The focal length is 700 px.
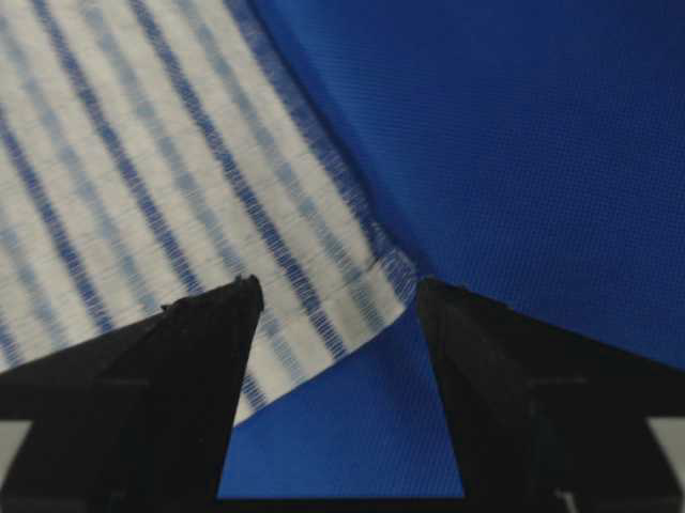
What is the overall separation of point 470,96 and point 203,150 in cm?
8.5

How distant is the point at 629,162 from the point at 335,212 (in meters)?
0.090

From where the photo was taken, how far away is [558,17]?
218 millimetres

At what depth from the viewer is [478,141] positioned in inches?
8.46

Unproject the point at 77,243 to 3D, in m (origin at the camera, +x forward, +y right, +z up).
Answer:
(0.211, -0.079, 0.006)

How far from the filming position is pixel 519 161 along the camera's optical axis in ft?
0.699

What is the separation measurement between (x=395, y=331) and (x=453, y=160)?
56mm

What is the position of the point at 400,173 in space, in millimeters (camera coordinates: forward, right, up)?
(216, 20, 28)

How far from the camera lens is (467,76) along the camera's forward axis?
0.218 metres

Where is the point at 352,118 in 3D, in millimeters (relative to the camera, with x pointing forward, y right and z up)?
(219, 5, 46)

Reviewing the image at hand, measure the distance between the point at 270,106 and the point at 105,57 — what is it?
0.181 feet

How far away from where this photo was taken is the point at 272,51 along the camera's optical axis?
0.222m

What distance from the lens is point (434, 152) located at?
216 millimetres

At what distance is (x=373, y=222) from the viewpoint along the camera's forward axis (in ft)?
0.702

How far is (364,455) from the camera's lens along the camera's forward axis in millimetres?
203

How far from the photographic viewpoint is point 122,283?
0.209 m

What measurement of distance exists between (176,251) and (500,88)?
4.40 inches

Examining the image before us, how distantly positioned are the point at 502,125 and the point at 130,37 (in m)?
0.121
